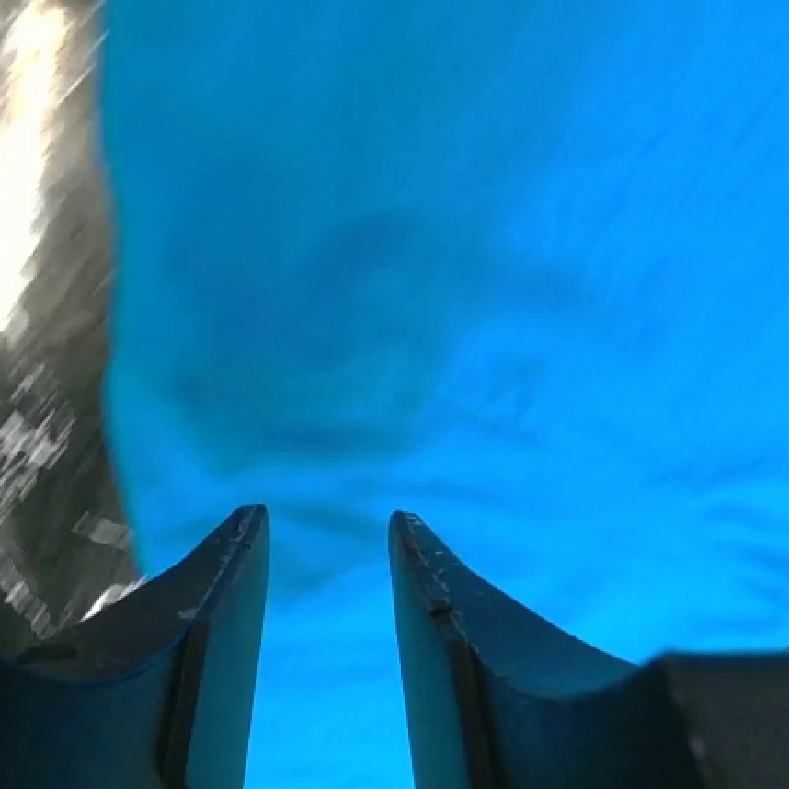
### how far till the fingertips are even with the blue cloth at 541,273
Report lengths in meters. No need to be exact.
0.04

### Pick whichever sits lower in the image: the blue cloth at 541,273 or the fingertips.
the fingertips

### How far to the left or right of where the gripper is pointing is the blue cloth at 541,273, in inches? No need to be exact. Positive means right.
+2

